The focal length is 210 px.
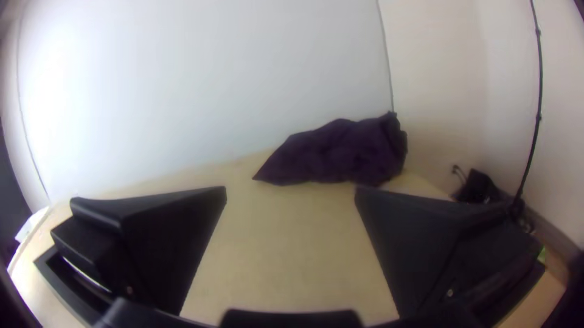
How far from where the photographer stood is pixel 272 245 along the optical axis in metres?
0.252

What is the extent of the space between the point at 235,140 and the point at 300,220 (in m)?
0.431

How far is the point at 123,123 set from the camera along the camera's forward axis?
53.8 centimetres

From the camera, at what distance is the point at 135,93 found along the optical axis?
1.726 feet

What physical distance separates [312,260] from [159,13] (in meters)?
0.754

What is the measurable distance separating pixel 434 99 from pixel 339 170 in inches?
27.32

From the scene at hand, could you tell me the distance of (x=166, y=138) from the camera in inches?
23.44

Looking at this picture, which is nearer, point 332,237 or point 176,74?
point 332,237

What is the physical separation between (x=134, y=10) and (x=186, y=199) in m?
0.766

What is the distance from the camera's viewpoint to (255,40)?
0.586 m

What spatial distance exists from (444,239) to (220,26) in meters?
0.680

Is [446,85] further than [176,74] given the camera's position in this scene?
Yes

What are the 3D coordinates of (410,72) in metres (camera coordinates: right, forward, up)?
(0.463, 0.694, 0.262)

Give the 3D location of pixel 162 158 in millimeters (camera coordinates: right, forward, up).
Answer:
(-438, 608, -64)

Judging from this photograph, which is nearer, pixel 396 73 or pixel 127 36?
pixel 127 36

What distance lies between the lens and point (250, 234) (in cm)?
27.9

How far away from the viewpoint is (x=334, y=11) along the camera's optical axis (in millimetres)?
618

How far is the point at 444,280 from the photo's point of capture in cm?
3.9

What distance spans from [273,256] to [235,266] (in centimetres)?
5.1

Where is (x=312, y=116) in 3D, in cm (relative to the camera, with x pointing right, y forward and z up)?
(6.7, 70.4, 7.6)

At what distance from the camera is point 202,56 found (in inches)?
21.97

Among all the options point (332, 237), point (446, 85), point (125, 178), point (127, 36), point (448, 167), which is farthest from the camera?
point (448, 167)

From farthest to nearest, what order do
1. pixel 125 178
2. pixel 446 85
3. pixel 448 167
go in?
pixel 448 167
pixel 446 85
pixel 125 178
